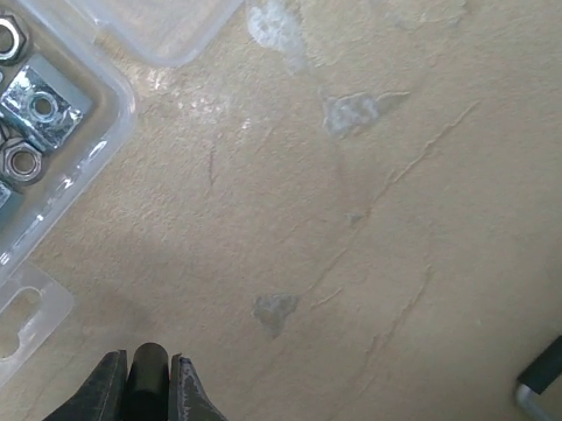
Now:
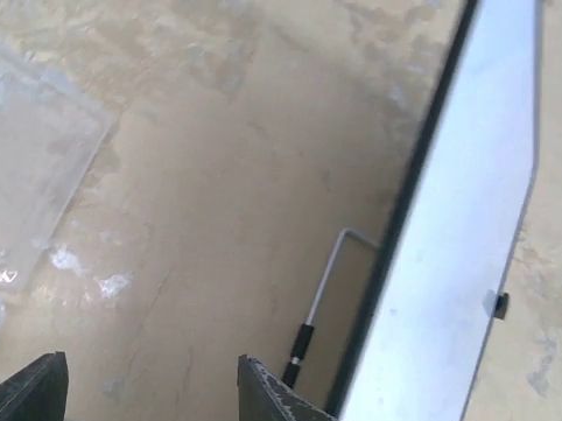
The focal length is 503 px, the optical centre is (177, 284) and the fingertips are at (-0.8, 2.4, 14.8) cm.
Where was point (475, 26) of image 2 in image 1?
out of view
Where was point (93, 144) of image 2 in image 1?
out of view
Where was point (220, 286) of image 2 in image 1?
[532, 175]
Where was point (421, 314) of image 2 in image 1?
out of view
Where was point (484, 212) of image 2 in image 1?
out of view
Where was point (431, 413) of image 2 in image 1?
out of view
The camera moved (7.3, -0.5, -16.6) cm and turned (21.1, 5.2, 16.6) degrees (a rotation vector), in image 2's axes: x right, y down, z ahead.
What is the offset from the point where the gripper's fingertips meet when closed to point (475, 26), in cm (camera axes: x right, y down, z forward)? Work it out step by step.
Same point in image 1: out of view, so can't triangulate
Estimated depth: about 20.1 cm
Right of the camera: about 12.1 cm
Down from the camera: about -10.5 cm
Offset = (right, down, depth) - fingertips = (12.1, -10.5, 20.1) - (-0.8, 2.4, 14.8) = (12.9, -12.9, 5.3) cm
If I closed now, would that point be between the fingertips? no
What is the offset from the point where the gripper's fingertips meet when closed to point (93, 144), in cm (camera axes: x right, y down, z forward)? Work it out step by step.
Same point in image 1: out of view, so can't triangulate
Estimated depth: about 33.4 cm
Right of the camera = (x - centre x) * depth / focal length = (93 - 177) * 33.4 / 503 = -5.6 cm
Down from the camera = (y - centre y) * depth / focal length = (144 - 284) * 33.4 / 503 = -9.3 cm
Offset = (right, down, depth) - fingertips = (-5.6, -9.3, 33.4) - (-0.8, 2.4, 14.8) = (-4.8, -11.7, 18.6) cm
If I closed now, would that point be between the fingertips? no
